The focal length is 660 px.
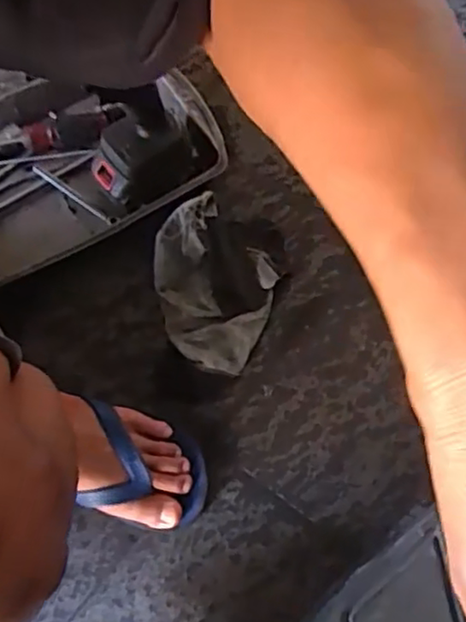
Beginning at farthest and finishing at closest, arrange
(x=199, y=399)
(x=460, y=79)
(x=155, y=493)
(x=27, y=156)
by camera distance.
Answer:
(x=27, y=156) → (x=199, y=399) → (x=155, y=493) → (x=460, y=79)

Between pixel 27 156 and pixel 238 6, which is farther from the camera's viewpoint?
pixel 27 156

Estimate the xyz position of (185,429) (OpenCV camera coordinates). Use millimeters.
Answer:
(-48, 124, 687)

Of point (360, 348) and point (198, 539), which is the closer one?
point (198, 539)

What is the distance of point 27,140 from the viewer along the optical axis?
2.726 ft

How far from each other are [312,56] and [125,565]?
0.539m

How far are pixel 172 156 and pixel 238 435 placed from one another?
0.312 meters

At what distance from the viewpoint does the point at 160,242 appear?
29.32 inches

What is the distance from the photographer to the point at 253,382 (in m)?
0.703

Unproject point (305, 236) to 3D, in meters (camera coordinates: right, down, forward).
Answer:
(0.085, -0.085, 0.768)

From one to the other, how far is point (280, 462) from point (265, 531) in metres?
0.070

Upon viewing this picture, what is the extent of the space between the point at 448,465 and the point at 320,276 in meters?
0.572

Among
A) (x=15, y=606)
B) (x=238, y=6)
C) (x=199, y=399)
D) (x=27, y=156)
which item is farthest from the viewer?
(x=27, y=156)

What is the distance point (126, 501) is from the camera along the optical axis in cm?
62.1

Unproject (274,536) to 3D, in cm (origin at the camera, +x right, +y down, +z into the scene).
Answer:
(4.1, 21.9, 63.3)

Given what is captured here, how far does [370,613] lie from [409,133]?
252 mm

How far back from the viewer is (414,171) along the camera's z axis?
198 millimetres

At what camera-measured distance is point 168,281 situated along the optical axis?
2.439 feet

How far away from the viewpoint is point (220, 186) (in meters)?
0.791

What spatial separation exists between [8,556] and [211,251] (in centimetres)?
48.3

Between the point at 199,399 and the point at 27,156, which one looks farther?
the point at 27,156

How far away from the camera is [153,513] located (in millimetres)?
623

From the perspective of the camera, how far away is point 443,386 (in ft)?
0.592
